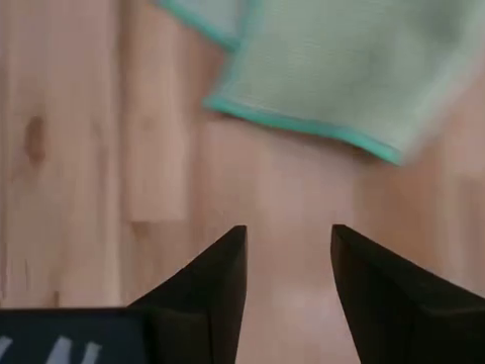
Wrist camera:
To center the pale green towel at [357, 70] on the tool axis, the gripper moves 3.5 cm to the right and 5.1 cm up.
Moving straight along its axis, the tool tip reaches the level of the pale green towel at [357, 70] after 7.1 cm.
